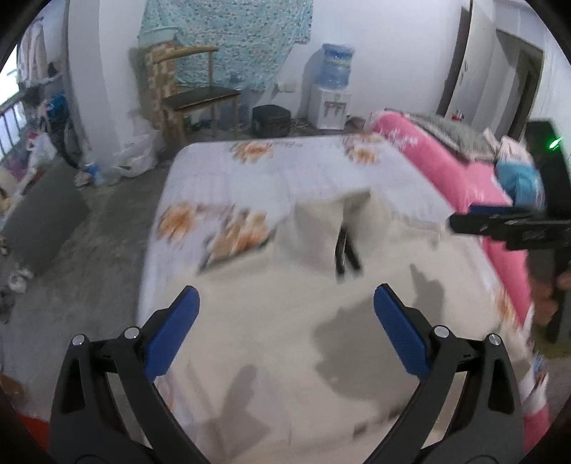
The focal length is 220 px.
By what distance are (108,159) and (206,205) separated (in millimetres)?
1329

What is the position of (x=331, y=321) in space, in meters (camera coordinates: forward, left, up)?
(0.224, -0.049, -0.104)

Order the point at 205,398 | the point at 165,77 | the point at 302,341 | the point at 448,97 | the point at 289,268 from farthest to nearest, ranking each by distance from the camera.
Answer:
the point at 448,97 > the point at 165,77 > the point at 289,268 > the point at 302,341 > the point at 205,398

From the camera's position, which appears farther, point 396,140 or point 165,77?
point 165,77

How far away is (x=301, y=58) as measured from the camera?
1.41 meters

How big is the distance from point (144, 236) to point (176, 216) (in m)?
0.73

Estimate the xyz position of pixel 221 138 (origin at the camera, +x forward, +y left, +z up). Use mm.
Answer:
(1466, 480, 652)

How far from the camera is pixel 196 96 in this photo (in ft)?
3.33

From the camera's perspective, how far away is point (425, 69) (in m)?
1.49

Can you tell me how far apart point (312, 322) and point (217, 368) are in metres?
0.11

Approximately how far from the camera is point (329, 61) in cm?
129.7

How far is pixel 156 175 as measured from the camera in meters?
1.17

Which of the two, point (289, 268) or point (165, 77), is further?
point (165, 77)

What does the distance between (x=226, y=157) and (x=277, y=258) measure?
0.30 metres

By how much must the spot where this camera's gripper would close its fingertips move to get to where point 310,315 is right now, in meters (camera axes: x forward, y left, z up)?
(0.096, -0.026, -0.061)

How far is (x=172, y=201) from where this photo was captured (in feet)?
1.16

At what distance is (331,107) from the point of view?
5.133 feet

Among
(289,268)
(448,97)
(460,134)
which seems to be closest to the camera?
(289,268)

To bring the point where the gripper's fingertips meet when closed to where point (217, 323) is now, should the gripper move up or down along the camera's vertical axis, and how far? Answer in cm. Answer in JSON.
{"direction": "down", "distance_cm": 6.6}

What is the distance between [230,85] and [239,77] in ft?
0.32

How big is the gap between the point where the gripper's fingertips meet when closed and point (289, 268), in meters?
0.14

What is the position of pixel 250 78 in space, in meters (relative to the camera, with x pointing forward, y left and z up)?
(1.445, 0.293, 1.195)

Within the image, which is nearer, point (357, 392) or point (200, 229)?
point (357, 392)

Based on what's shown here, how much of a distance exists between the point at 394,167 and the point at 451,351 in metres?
0.52

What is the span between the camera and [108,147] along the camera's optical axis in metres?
1.04

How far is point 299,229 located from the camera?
10.96 inches

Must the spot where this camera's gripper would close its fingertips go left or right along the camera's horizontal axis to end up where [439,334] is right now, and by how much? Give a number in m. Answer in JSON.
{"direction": "right", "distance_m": 0.058}
